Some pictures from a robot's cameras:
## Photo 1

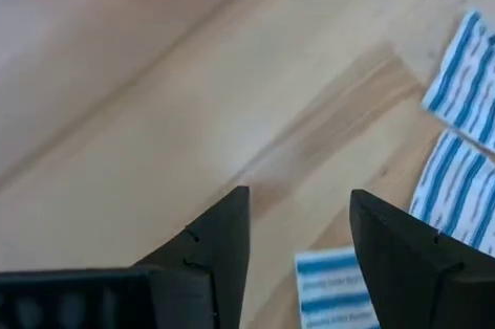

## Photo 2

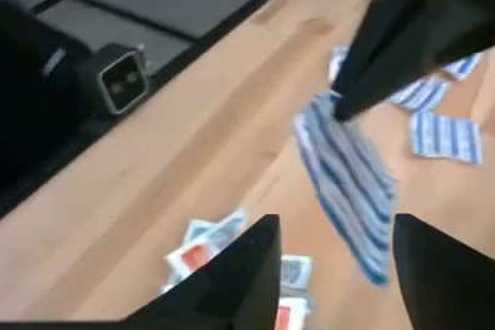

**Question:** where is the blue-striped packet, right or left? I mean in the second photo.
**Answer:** Right

